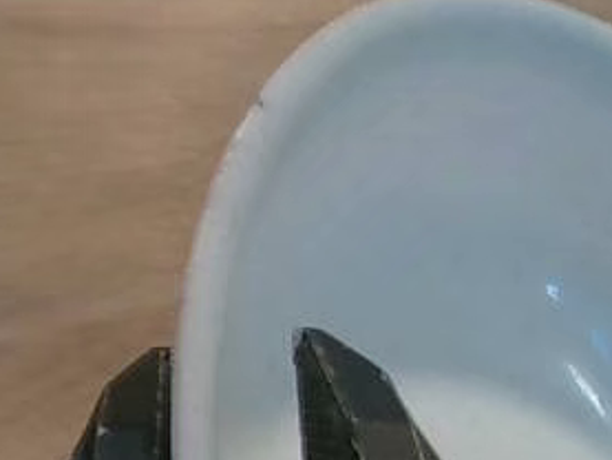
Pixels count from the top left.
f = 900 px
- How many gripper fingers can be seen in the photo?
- Two fingers
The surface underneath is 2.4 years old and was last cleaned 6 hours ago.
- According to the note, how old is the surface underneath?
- The surface underneath is 2.4 years old.
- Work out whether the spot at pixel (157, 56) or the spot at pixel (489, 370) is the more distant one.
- the spot at pixel (157, 56)
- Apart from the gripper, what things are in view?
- A white bowl and a wooden surface
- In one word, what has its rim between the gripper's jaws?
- Bowl
